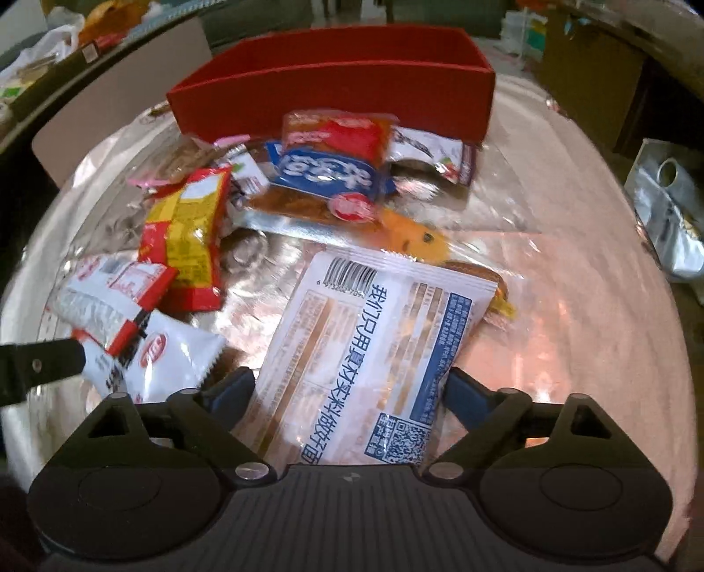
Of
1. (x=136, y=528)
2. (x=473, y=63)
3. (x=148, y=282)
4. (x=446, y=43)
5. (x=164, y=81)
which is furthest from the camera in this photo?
(x=164, y=81)

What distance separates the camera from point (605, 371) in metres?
0.141

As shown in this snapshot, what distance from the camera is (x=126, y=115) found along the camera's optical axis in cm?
39.3

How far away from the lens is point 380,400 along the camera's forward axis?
136 millimetres

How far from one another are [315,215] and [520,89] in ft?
1.153

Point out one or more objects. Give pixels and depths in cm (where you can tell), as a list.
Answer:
- silver bag [669,210]
- red box [335,94]: 22.3 cm

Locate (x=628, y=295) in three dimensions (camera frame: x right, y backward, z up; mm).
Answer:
(184, -160, 2)

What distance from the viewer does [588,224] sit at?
192mm

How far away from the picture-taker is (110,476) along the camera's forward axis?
0.043 meters

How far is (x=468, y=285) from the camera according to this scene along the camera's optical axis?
0.451 ft

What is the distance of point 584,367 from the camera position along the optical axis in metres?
0.145

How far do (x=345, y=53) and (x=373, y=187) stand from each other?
279mm

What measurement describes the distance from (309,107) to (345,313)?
18.4 cm

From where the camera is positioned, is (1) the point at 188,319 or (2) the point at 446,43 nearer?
(1) the point at 188,319

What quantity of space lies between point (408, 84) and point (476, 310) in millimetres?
180

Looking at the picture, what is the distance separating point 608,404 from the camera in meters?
0.132

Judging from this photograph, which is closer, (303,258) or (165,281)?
(165,281)

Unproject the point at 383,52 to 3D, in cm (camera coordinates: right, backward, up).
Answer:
(4.1, -32.2, 30.3)
